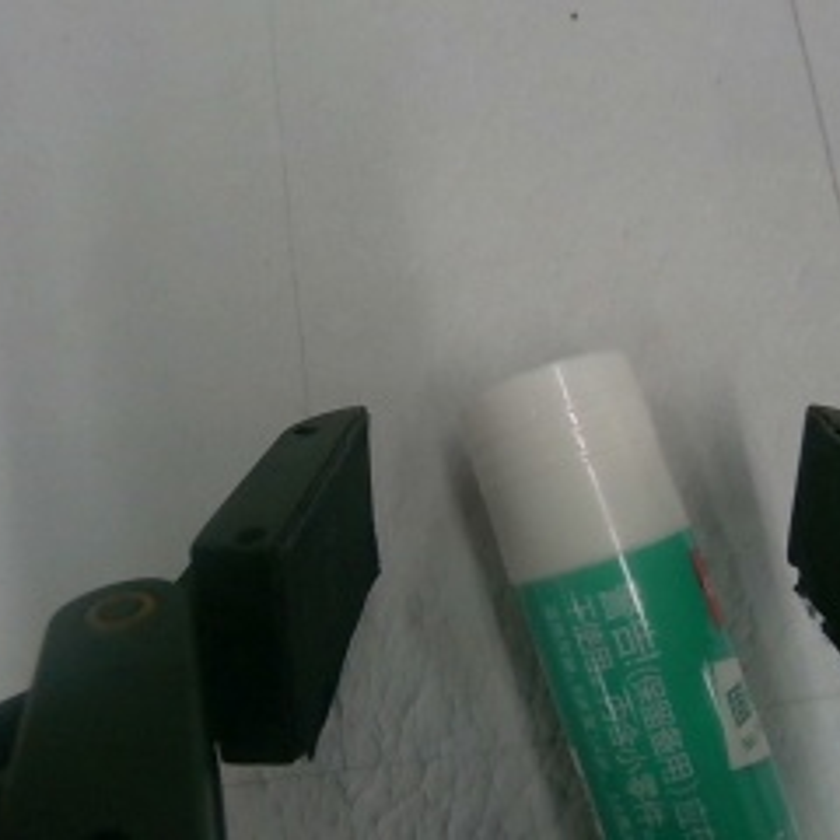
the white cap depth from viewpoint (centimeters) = 9.7
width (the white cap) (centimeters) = 2.4
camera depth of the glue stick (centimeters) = 9.1
